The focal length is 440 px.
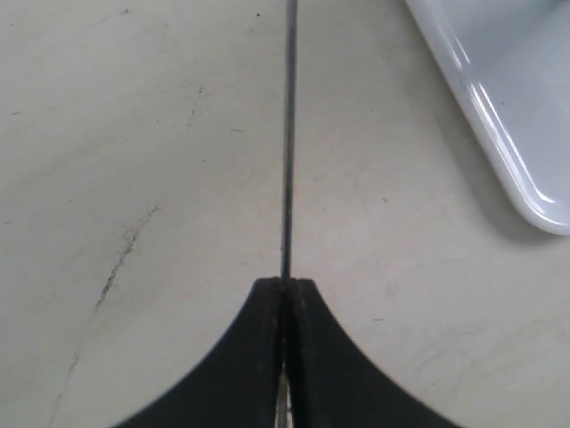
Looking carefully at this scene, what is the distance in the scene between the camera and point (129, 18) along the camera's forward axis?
24.4 cm

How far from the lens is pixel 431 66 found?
0.240 meters

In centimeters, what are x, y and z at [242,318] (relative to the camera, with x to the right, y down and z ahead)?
(-0.9, 2.6, 9.2)

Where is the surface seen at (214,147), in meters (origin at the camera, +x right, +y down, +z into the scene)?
(-0.038, -0.026, 0.241)

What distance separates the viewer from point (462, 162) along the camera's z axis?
0.239 m

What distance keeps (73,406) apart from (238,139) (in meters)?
0.170

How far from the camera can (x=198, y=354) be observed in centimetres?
23.9

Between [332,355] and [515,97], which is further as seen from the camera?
[515,97]

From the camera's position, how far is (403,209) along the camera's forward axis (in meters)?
0.239

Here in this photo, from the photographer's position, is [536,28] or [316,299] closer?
[316,299]

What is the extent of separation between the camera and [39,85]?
0.244 meters

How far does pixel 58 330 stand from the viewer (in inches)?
9.47

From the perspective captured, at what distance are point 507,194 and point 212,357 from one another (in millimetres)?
209

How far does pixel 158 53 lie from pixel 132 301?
13.6 cm

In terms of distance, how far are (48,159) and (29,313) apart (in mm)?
85

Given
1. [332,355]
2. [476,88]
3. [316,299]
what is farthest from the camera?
[476,88]

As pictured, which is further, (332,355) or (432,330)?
(432,330)

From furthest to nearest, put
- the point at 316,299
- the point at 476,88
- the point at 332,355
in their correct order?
the point at 476,88, the point at 316,299, the point at 332,355

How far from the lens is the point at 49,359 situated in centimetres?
24.0

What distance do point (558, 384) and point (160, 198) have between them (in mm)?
236

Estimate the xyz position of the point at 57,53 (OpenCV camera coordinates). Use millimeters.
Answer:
(-125, -77, 244)

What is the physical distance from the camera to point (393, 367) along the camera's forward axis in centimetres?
23.7

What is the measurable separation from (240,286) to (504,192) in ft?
0.496
